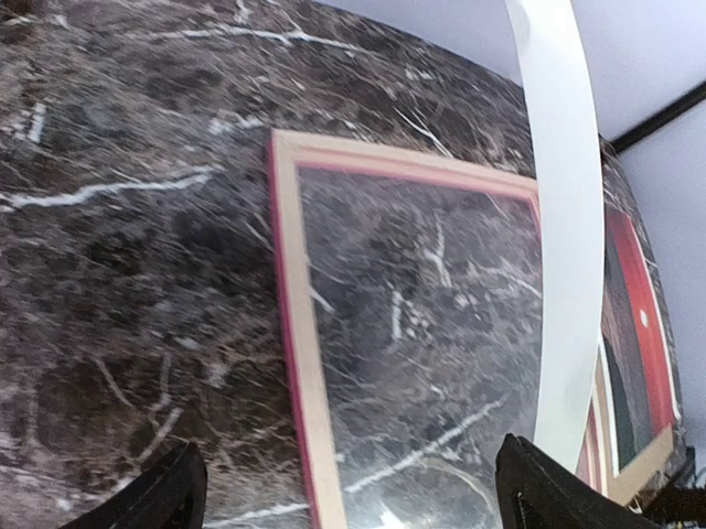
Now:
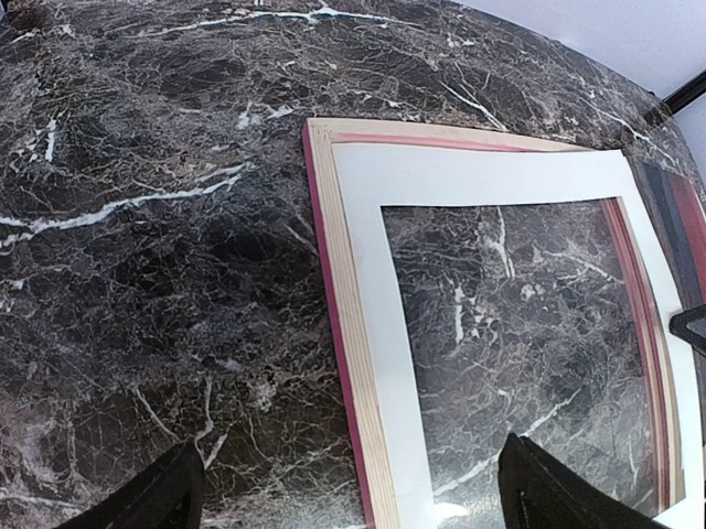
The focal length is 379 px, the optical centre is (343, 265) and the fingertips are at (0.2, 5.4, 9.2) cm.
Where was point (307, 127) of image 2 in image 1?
[272, 138]
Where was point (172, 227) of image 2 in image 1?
[144, 215]
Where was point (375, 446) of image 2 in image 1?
[318, 428]
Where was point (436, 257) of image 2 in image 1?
[378, 262]
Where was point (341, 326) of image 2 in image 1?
[291, 316]
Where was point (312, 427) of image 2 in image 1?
[259, 406]
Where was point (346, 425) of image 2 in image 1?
[290, 406]
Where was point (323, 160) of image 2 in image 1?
[284, 168]
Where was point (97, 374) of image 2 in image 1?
[63, 343]
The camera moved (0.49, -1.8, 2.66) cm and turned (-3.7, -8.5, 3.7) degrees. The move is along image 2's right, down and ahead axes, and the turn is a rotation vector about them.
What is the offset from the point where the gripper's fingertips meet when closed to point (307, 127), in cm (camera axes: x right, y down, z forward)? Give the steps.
Match in image 1: (272, 138)
Lens distortion: too large to triangulate
Estimated depth ≈ 25.1 cm
Right of the camera ≈ -2.5 cm
Down from the camera ≈ -9.6 cm
From the fingertips = (right, down, depth) − fingertips = (-2.5, -9.6, 25.1) − (0.2, 5.4, 9.2) = (-2.7, -15.0, 15.9) cm
Between the fingers? no
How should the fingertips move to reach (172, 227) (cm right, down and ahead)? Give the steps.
Match in image 1: (144, 215)
Lens distortion: too large to triangulate
Estimated depth ≈ 21.7 cm
Right of the camera ≈ -10.5 cm
Down from the camera ≈ -2.4 cm
From the fingertips = (right, down, depth) − fingertips = (-10.5, -2.4, 21.7) − (0.2, 5.4, 9.2) = (-10.7, -7.8, 12.5) cm
Between the fingers? no
